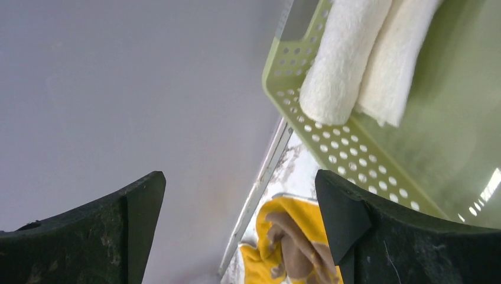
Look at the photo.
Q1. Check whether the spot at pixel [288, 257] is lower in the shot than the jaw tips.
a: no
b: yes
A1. b

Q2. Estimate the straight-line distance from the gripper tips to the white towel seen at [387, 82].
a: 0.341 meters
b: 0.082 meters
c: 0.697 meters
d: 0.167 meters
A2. d

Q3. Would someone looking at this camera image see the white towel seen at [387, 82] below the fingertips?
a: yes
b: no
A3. b

